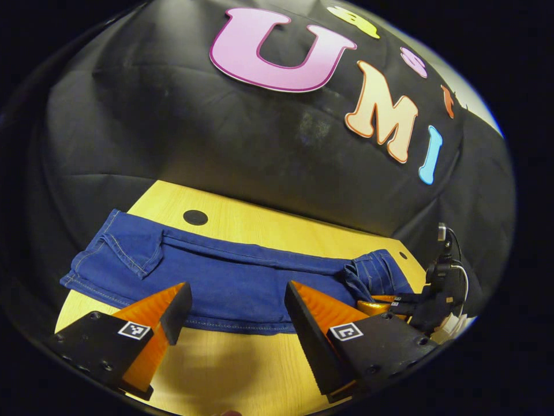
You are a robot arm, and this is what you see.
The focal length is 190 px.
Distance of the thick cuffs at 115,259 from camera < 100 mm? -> No.
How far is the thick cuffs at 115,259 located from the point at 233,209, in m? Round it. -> About 0.31 m.
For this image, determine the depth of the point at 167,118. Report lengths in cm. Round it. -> About 33 cm.
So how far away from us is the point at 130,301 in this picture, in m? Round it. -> About 0.15 m.
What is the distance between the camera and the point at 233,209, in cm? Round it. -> About 46 cm.
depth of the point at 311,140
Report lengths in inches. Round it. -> About 16 in.
